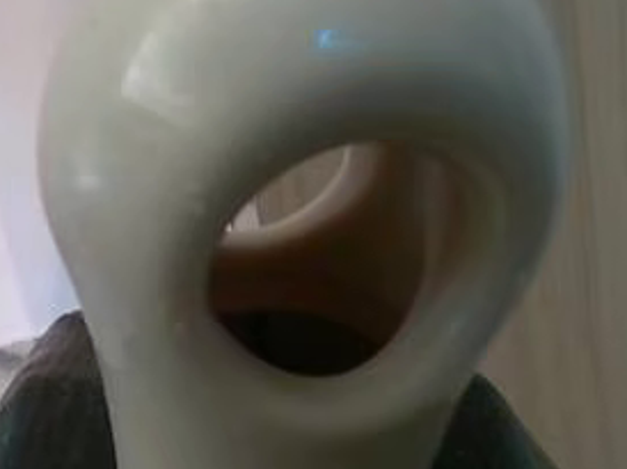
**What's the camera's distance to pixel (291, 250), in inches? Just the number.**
2.5

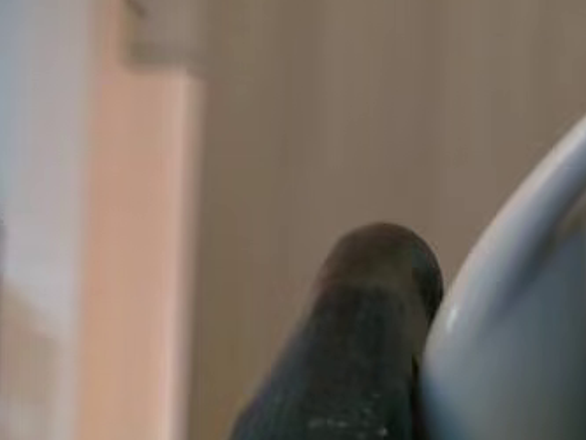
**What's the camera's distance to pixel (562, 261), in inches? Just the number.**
2.3

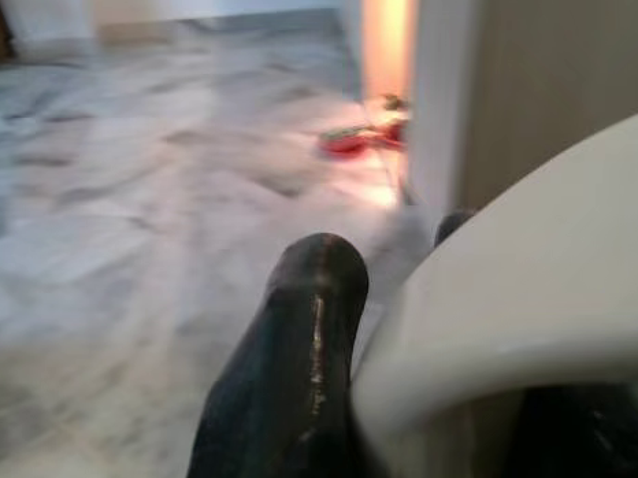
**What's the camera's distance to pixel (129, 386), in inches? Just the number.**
39.1

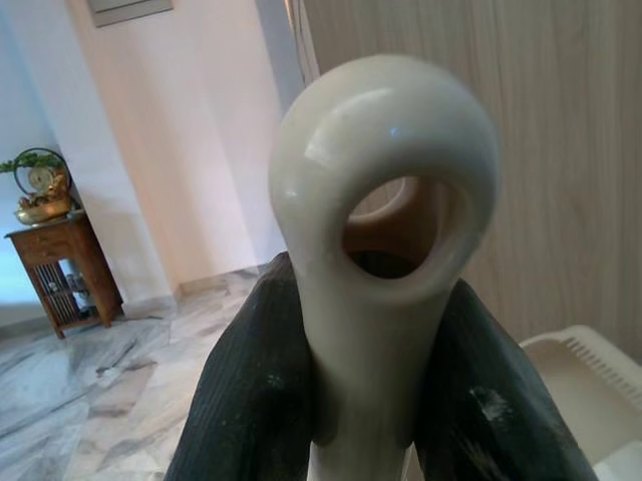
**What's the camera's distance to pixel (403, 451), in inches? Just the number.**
3.0

